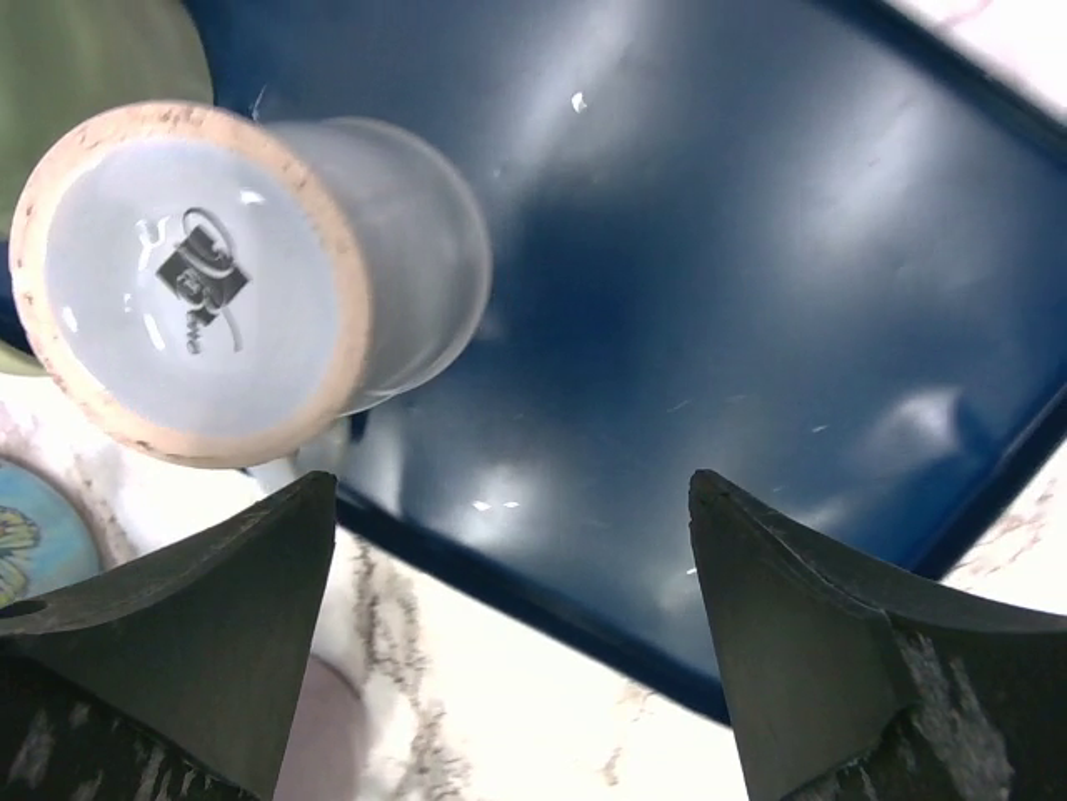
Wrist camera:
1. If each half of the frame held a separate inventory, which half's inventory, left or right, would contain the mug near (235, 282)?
left
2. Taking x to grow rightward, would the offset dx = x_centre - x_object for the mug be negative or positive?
positive
